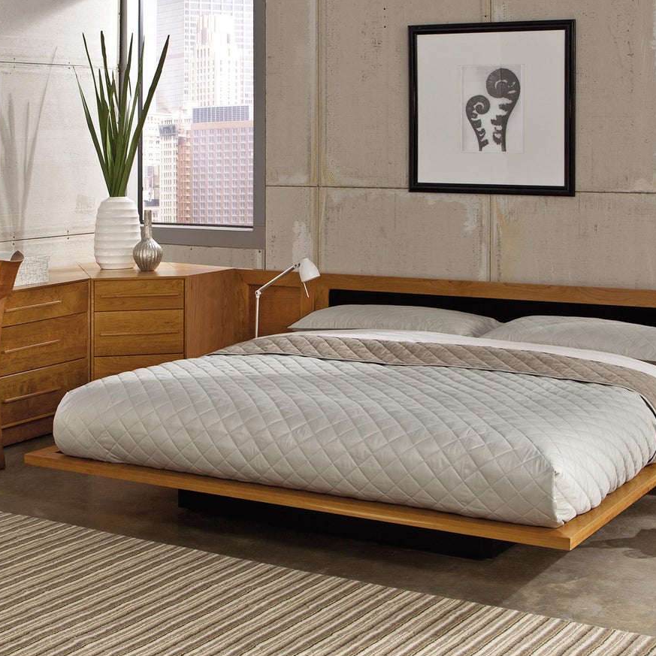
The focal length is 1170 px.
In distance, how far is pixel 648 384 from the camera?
4190mm

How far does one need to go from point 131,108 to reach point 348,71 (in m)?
1.27

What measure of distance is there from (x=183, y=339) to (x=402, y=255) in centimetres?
116

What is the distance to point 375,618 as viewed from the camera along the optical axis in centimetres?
334

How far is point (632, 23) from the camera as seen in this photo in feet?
16.9

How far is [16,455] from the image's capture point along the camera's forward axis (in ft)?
17.4

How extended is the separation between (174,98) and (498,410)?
3.43m

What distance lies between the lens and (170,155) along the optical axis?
654 centimetres

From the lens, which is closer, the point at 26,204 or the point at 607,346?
the point at 607,346

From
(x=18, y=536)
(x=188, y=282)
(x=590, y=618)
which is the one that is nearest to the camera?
(x=590, y=618)

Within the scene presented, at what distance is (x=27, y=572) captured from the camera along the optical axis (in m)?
3.78

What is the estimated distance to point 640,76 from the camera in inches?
203

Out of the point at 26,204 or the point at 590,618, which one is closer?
the point at 590,618

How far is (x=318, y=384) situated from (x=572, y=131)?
193 cm

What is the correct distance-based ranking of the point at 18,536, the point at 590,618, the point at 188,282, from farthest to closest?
the point at 188,282
the point at 18,536
the point at 590,618

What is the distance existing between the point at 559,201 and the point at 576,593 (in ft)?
7.70

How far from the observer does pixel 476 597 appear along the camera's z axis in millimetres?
3533

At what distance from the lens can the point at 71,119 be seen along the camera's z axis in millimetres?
6256

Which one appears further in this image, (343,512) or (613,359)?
(613,359)

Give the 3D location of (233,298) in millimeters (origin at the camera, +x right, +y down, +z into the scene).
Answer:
(-498, -156, 6175)

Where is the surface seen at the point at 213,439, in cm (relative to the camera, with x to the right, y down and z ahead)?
(-38, 37, 391)

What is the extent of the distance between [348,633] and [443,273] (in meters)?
2.76

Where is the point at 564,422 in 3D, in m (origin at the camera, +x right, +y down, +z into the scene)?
(0.74, 0.30, 3.64)
